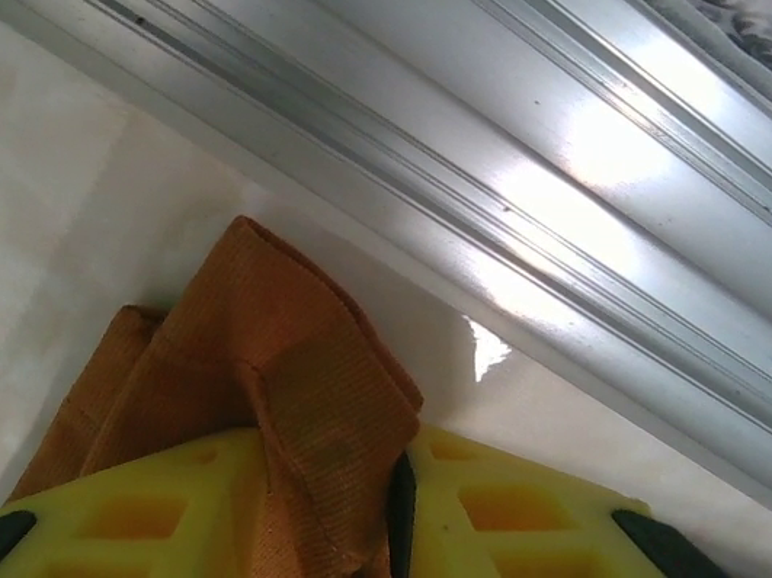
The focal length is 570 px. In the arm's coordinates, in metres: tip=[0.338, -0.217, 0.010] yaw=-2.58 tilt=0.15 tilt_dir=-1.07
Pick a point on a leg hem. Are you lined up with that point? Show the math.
Leg hem: at (304, 360)
Going straight down, the gripper lands at: (323, 451)
Error right in the picture ≈ -0.002 m
Error up in the picture ≈ 0.020 m
Picture right, in the arm's axes = (cos(yaw), sin(yaw)) = (cos(-2.58), sin(-2.58)) = (-0.846, -0.533)
Picture up, in the arm's axes = (-sin(yaw), cos(yaw)) = (0.533, -0.846)
Move = error right · picture right + error up · picture up = -0.002 · (-0.846, -0.533) + 0.020 · (0.533, -0.846) = (0.012, -0.016) m
Target = tip + move = (0.338, -0.217) + (0.012, -0.016) = (0.350, -0.233) m
Length of the move = √(0.012² + (-0.016)²) = 0.02000 m
Lined up (within 0.02 m)? 0.02000 ≥ 0.02, so no
